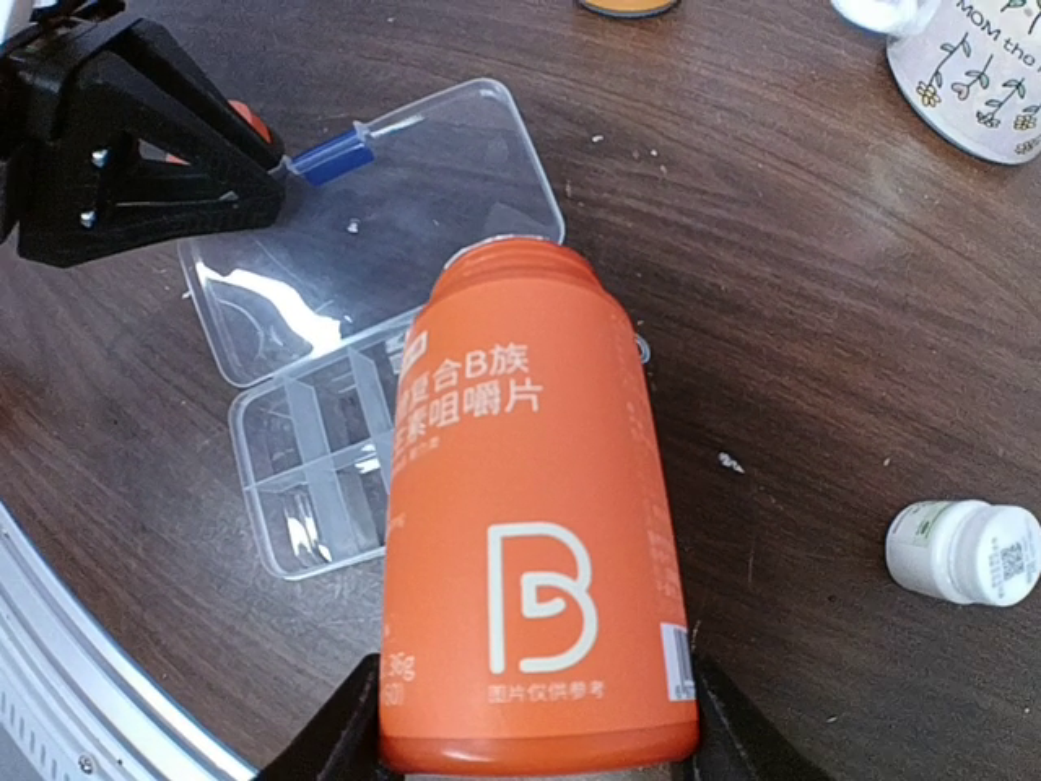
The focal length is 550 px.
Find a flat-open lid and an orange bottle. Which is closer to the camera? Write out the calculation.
Flat-open lid: at (439, 178), depth ≈ 17.9 cm
Orange bottle: at (537, 651), depth ≈ 6.4 cm
Compare the depths: 6.4 < 17.9
Closer: orange bottle
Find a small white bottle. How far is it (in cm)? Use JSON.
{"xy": [955, 552], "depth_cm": 10.7}
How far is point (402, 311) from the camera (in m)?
0.183
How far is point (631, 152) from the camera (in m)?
0.187
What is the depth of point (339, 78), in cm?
21.8
